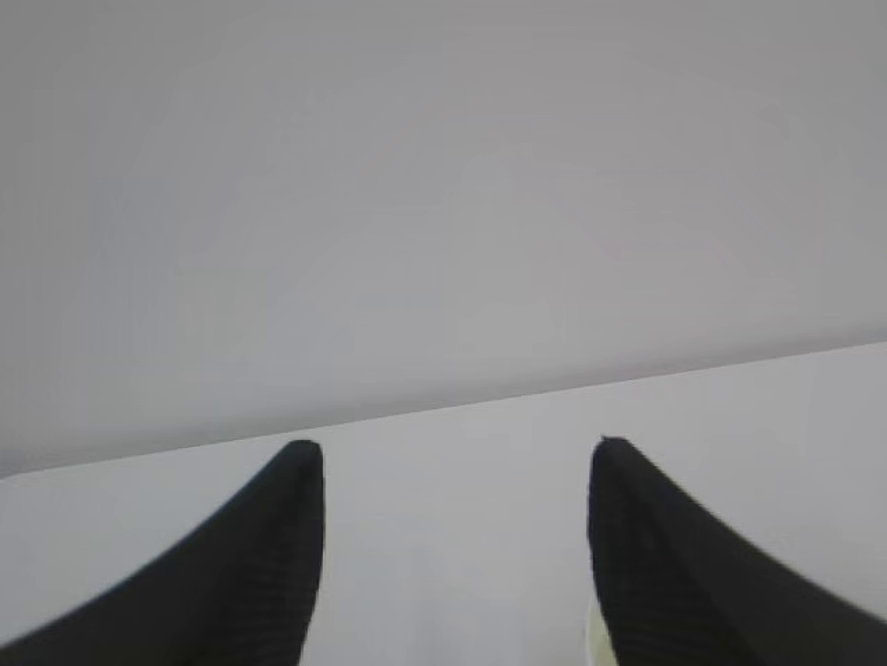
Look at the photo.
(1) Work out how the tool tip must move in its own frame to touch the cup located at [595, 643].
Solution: 55 millimeters right, 139 millimeters down, 98 millimeters forward
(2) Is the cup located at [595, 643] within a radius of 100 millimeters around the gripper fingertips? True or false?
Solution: false
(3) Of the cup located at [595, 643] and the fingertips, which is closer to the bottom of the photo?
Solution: the cup located at [595, 643]
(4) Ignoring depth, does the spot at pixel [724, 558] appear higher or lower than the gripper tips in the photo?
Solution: lower
